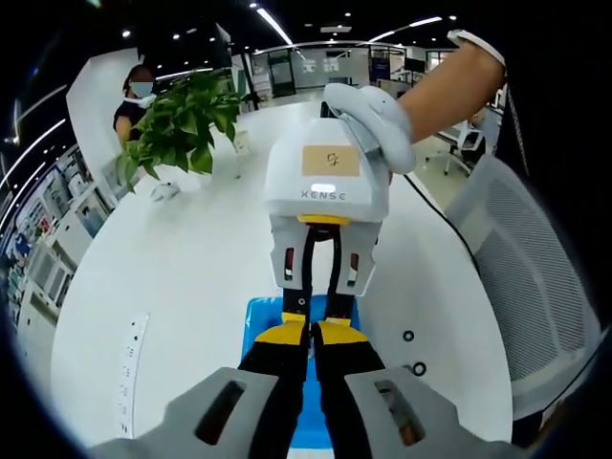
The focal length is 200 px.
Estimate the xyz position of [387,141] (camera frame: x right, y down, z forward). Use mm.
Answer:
(38, -44, 88)

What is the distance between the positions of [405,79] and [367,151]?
590.5cm

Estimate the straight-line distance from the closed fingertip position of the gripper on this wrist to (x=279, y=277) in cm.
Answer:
5.5

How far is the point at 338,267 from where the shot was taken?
15.4cm

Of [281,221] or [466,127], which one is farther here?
[466,127]

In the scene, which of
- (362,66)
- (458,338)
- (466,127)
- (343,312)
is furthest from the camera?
(362,66)

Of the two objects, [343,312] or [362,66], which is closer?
[343,312]

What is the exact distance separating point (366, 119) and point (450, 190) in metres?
1.983

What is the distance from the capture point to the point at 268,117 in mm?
1121

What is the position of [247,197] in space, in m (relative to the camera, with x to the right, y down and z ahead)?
(-0.151, -0.079, 0.462)

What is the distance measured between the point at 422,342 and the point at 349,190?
229 mm

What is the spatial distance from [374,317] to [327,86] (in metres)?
0.250

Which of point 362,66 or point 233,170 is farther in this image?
point 362,66

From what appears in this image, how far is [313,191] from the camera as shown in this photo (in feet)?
0.283

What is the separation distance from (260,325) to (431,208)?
377mm

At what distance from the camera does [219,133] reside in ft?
3.320

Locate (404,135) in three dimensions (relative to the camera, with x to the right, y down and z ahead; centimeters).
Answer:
(4.8, -4.9, 8.7)

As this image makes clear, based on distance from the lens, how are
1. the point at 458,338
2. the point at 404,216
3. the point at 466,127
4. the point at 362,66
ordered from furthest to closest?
1. the point at 362,66
2. the point at 466,127
3. the point at 404,216
4. the point at 458,338

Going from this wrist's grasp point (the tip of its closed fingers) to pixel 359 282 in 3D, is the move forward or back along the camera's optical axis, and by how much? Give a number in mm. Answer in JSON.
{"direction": "forward", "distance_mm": 35}

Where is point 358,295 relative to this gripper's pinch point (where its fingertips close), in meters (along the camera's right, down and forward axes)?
(0.034, -0.008, 0.035)

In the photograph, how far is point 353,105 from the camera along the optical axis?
8.7 cm

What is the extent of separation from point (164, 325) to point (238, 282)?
157 mm

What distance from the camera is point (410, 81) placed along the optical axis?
3629 millimetres

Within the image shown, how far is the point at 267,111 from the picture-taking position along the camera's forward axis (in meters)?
1.298

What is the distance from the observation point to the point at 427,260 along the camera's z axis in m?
0.281

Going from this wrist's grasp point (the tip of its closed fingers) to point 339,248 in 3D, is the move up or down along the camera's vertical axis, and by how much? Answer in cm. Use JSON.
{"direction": "up", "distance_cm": 4.5}

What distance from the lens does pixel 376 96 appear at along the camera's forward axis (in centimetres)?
8.1
